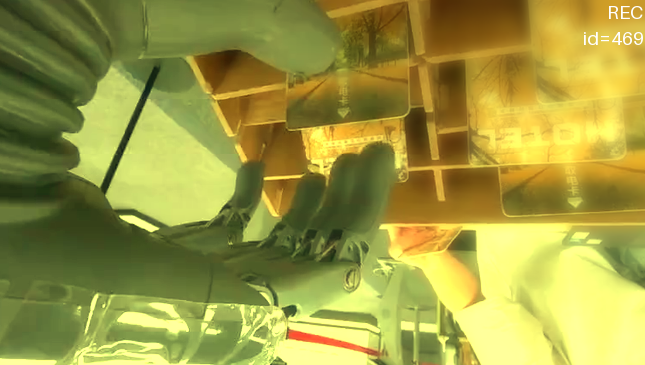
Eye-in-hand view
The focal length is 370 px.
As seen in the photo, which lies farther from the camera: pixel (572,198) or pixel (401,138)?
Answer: pixel (401,138)
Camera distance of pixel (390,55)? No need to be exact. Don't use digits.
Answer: one hundred fifty-eight millimetres
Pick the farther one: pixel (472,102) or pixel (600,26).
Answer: pixel (472,102)
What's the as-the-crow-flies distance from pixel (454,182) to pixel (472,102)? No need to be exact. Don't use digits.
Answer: fifty-nine millimetres
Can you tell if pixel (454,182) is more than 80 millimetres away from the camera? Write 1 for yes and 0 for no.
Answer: 1
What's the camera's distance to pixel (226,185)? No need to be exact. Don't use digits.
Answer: two thousand seventy-seven millimetres
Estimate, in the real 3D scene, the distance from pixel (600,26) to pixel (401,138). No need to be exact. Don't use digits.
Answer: ninety-one millimetres
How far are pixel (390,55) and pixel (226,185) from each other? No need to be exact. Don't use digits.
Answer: two thousand one millimetres
